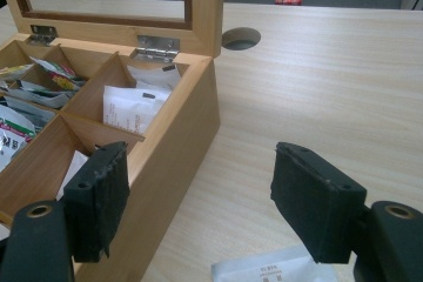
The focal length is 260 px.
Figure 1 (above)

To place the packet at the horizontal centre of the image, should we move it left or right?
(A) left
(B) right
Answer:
A
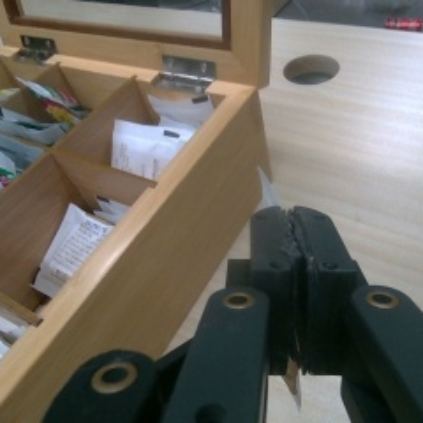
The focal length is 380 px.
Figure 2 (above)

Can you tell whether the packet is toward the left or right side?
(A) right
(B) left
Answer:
B
